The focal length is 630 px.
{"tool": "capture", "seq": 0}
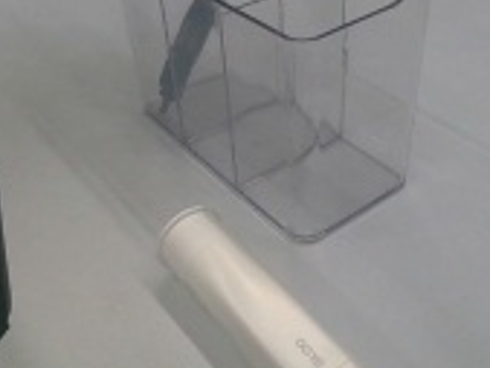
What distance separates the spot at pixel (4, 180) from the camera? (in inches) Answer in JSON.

{"value_in": 11.0}

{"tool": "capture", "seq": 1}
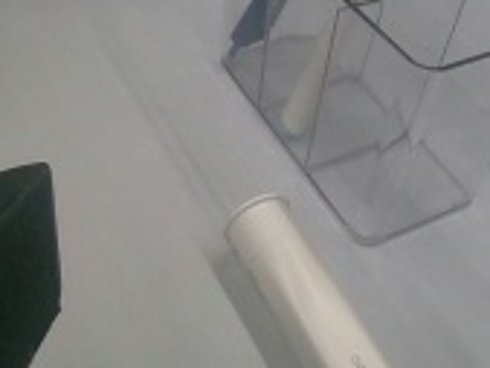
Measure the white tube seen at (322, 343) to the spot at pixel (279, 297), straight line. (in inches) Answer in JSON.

{"value_in": 0.8}

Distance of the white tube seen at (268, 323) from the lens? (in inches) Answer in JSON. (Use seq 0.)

{"value_in": 7.4}

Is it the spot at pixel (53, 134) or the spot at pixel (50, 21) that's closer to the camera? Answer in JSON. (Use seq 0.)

{"value": "spot at pixel (53, 134)"}

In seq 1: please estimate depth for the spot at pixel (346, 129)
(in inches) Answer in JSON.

{"value_in": 8.7}

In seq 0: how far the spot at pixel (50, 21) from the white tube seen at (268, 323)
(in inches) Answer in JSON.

{"value_in": 11.5}

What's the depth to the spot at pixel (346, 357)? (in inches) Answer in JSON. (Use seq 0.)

{"value_in": 7.0}

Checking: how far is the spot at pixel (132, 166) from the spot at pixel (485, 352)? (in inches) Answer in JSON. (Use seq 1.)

{"value_in": 5.9}

